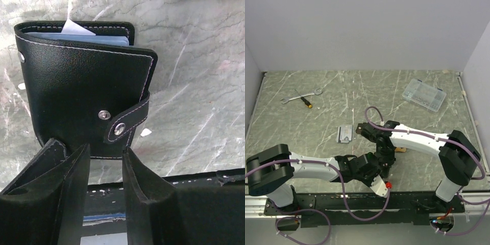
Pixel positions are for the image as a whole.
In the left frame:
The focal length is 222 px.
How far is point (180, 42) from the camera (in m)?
0.144
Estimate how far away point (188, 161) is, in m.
0.228
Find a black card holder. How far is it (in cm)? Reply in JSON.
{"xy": [86, 86], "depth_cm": 14.3}
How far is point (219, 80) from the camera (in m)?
0.165
